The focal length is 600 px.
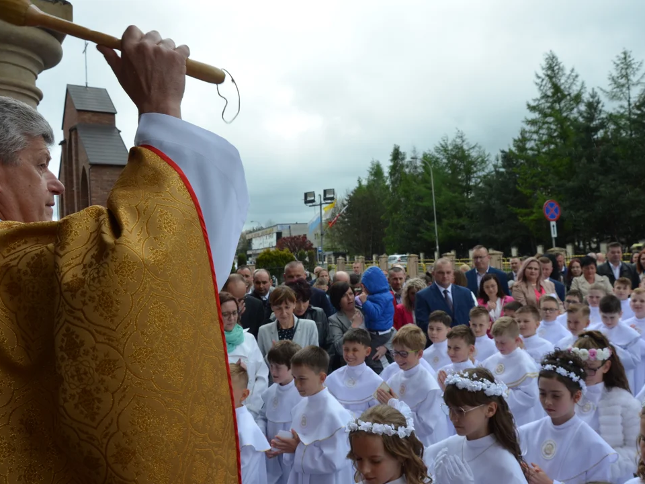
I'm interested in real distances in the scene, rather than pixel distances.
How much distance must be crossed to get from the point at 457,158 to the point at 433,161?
312cm

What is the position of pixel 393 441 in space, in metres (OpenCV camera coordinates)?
(0.43, 1.20, 3.64)

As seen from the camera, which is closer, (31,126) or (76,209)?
(31,126)

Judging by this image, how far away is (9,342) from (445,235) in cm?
5414

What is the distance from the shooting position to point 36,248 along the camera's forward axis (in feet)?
4.07

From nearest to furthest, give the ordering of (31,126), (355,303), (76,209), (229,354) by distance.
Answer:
1. (31,126)
2. (229,354)
3. (355,303)
4. (76,209)

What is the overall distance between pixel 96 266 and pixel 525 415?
5.48 meters

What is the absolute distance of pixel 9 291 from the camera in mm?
1211

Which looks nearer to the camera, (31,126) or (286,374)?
(31,126)

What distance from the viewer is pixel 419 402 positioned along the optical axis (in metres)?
5.58

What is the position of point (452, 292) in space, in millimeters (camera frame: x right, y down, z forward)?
(1727, 674, 8006)

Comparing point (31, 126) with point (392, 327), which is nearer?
point (31, 126)

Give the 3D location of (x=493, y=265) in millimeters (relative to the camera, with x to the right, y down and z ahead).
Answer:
(6997, 949, 24646)

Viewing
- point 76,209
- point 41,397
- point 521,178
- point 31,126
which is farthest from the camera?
point 521,178

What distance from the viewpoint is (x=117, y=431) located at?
1129mm

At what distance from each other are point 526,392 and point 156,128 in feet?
17.3

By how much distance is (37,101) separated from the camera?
3834 millimetres

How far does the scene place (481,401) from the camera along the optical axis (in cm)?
390

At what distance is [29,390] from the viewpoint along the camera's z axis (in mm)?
1185

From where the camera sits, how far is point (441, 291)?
794 cm

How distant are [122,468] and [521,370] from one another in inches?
212

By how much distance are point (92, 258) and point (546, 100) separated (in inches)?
1835

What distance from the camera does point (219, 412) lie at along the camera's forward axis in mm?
1253
